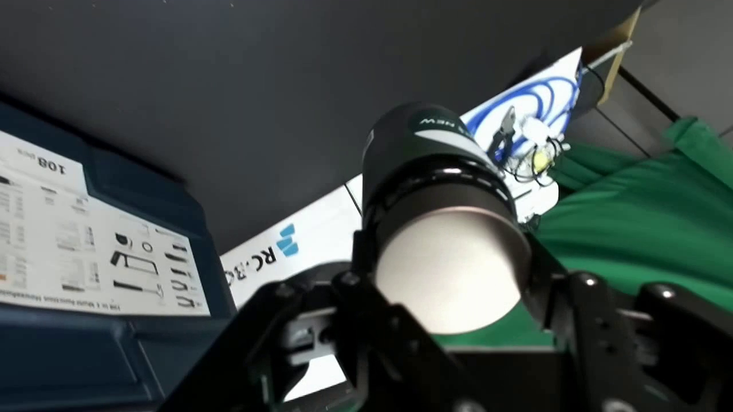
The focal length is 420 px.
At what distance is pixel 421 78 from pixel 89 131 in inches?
15.71

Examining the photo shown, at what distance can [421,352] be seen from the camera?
0.086 meters

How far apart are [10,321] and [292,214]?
0.452m

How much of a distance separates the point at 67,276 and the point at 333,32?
33.9 centimetres

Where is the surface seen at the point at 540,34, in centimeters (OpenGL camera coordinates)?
(25.5, 25.8, -62.5)

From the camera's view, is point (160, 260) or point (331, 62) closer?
point (160, 260)

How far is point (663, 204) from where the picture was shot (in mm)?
1056

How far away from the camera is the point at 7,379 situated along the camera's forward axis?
23.3cm

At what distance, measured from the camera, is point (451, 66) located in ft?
1.929

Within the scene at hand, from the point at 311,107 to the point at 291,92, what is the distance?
0.130 ft

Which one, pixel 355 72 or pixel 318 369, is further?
pixel 318 369

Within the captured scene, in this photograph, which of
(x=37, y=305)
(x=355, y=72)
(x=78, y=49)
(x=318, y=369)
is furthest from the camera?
(x=318, y=369)

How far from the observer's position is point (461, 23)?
53.6 cm

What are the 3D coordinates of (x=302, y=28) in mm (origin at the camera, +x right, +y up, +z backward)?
(-69, 188, -439)

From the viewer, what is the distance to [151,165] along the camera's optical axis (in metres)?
0.485

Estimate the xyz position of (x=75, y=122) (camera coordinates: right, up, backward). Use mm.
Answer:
(-283, 83, -407)

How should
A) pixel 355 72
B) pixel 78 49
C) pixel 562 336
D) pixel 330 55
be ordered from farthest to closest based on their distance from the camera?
pixel 355 72, pixel 330 55, pixel 78 49, pixel 562 336

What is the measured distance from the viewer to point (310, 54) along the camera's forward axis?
18.45 inches

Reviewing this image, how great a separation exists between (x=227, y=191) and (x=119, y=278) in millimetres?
246

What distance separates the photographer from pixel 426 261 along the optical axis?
139mm

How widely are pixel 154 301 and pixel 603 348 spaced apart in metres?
0.364

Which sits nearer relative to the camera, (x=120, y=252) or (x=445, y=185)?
(x=445, y=185)

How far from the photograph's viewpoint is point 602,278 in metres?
0.124
